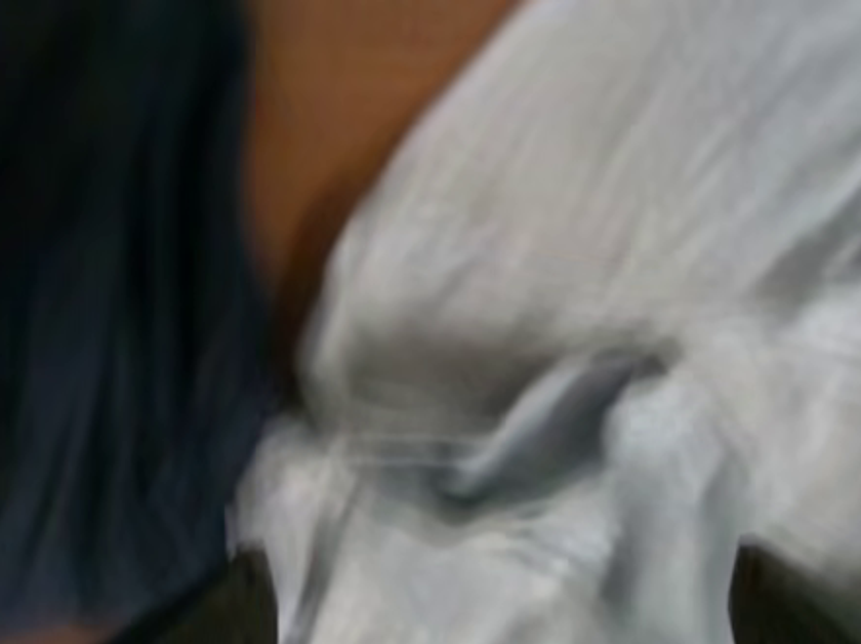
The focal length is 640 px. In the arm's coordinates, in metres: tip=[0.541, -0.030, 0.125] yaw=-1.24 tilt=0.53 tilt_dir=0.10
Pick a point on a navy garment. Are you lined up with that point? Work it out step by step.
Navy garment: at (79, 397)
Going straight down, the gripper lands at: (455, 470)
Offset right in the picture ≈ -0.105 m
Offset up in the picture ≈ 0.026 m
Picture right, in the arm's axes = (cos(yaw), sin(yaw)) = (cos(-1.24), sin(-1.24)) = (0.325, -0.946)
Picture up, in the arm's axes = (-sin(yaw), cos(yaw)) = (0.946, 0.325)
Move = offset right × picture right + offset up × picture up = -0.105 × (0.325, -0.946) + 0.026 × (0.946, 0.325) = (-0.010, 0.108) m
Goal = tip + move = (0.541, -0.030) + (-0.010, 0.108) = (0.531, 0.078) m
Distance to move = √((-0.010)² + 0.108²) = 0.108 m
Lined up (within 0.02 m)? 0.108 ≥ 0.02, so no
